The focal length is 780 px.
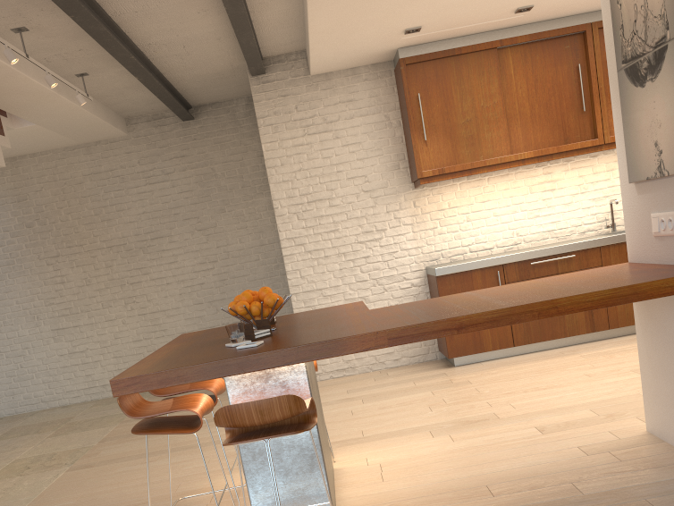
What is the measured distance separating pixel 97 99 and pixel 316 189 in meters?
2.33

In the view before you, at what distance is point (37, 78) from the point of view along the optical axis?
6.22 m

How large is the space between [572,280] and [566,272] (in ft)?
11.2

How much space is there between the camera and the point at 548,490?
3.49 m

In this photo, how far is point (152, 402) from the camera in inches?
151

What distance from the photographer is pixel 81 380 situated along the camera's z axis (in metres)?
9.07

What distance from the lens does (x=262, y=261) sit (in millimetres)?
9107

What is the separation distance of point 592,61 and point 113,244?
17.5 ft

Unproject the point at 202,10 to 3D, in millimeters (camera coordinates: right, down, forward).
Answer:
(-949, -1675, 5892)

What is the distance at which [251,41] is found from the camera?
638 centimetres

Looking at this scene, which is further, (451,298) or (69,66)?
(69,66)

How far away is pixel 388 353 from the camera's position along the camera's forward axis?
759 cm

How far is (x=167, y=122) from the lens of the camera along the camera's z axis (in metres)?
9.07

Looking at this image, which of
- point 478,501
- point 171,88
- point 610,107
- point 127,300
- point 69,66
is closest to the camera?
point 478,501

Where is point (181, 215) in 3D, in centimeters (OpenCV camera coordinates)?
(-176, -41, 908)

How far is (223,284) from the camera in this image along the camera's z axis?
9.09 meters

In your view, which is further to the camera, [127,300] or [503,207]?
[127,300]

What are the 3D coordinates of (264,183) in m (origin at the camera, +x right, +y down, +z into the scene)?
(-0.82, -0.76, 9.10)

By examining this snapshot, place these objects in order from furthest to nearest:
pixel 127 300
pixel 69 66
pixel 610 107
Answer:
pixel 127 300, pixel 610 107, pixel 69 66

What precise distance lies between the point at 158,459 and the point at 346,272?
9.30 ft

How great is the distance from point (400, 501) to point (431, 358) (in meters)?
3.97

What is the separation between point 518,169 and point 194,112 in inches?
145
